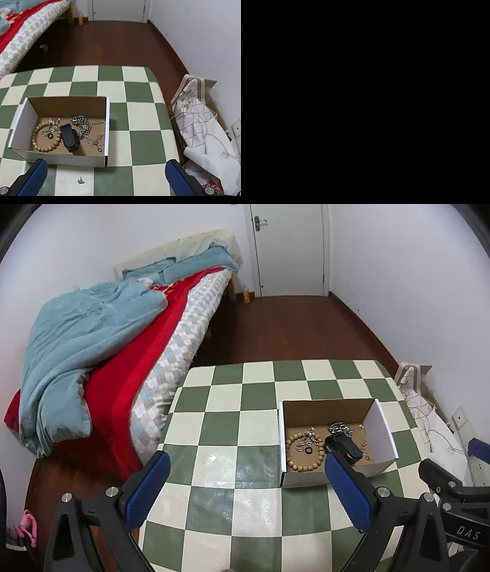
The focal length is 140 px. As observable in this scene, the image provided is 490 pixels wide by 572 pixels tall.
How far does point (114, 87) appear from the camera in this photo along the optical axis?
1.289ft

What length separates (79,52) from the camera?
133.4cm

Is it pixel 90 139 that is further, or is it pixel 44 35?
pixel 44 35

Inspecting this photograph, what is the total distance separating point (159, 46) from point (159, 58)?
11.44 inches

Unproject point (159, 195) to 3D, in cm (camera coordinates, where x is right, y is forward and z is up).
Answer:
(8.1, 21.9, -18.3)

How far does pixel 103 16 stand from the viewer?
6.540 ft

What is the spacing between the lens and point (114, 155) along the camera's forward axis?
267 mm

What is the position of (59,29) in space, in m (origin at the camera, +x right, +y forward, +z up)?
(-0.846, 1.755, 1.023)

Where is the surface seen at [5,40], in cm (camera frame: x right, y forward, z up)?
(-61.4, 54.3, 35.5)

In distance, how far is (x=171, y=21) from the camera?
1.36m

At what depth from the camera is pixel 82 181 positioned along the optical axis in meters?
0.22

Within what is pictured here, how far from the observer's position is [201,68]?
0.94 metres

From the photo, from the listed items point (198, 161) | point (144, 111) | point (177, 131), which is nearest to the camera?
point (144, 111)

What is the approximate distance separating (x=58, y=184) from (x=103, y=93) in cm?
24.8

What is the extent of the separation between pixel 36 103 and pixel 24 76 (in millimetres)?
212

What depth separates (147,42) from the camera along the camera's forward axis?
5.281 feet

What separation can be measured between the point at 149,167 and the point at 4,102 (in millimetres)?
440

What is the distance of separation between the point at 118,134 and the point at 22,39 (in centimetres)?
76.9

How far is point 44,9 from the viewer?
3.341 ft

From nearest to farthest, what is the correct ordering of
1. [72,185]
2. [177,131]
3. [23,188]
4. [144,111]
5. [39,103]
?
[23,188]
[72,185]
[39,103]
[144,111]
[177,131]

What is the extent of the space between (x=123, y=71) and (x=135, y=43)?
1.23 meters

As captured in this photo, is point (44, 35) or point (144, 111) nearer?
point (144, 111)

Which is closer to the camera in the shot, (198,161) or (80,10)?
(198,161)
